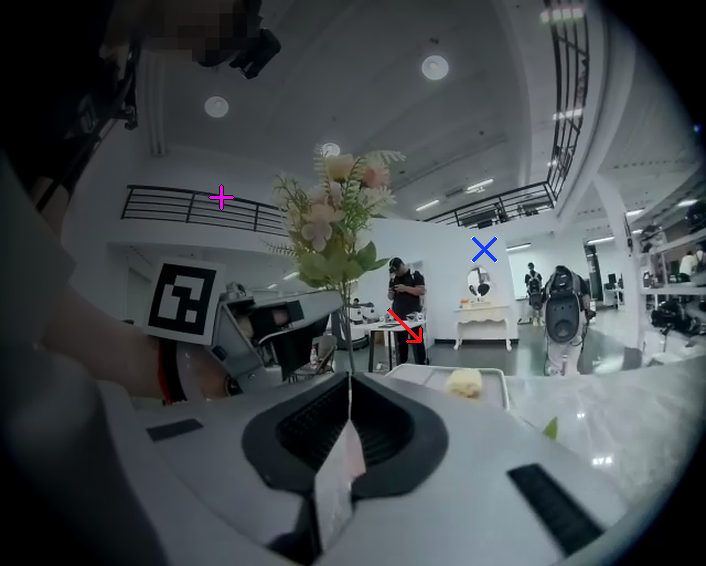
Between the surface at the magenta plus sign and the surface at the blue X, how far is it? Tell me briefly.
Close to 5.48 m.
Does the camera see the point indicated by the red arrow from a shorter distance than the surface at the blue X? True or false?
True
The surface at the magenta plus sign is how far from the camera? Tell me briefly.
2.79 m.
